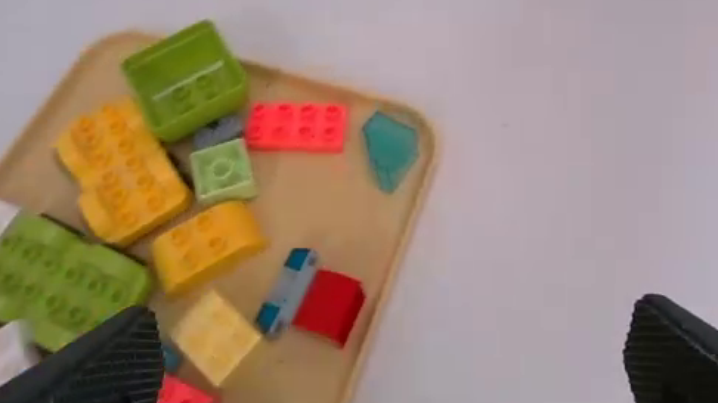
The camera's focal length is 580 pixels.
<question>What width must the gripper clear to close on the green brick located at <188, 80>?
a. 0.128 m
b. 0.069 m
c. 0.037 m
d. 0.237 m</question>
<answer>b</answer>
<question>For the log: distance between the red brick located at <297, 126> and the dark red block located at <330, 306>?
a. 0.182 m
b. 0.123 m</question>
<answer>b</answer>
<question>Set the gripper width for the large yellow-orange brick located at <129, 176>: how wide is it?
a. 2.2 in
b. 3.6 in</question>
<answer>a</answer>
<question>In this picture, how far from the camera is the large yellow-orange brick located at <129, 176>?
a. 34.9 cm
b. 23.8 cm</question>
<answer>a</answer>
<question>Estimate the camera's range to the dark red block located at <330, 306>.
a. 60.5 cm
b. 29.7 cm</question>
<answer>b</answer>
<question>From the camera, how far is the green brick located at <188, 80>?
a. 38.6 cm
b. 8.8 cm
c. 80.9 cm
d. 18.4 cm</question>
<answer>a</answer>
